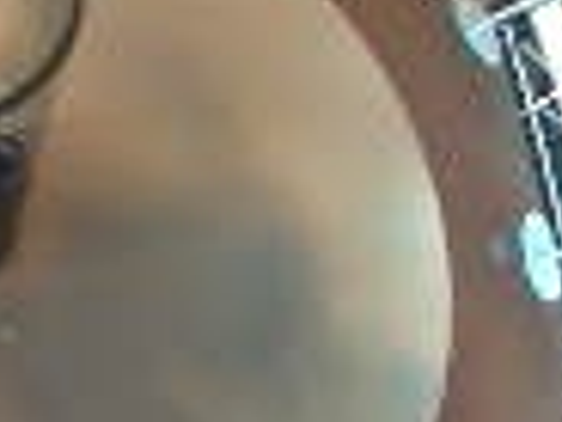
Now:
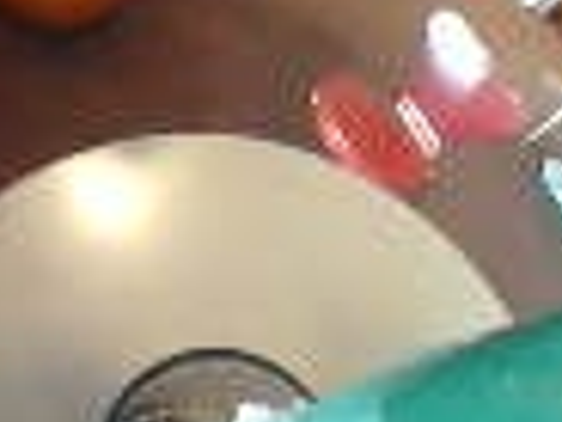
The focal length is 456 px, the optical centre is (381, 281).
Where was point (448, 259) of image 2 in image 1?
[325, 14]
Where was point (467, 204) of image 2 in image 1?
[368, 23]
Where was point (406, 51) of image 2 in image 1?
out of view
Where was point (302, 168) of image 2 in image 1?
out of view
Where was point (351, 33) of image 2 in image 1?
out of view
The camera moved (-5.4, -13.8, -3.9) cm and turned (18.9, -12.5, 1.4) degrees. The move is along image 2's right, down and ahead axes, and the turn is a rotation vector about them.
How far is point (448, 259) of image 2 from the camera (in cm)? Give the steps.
Match in image 1: (325, 14)
Lens distortion: too large to triangulate
Estimated depth: about 74.9 cm
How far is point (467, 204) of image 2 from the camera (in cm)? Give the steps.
Match in image 1: (368, 23)
Lens distortion: too large to triangulate
Estimated depth: about 237.2 cm
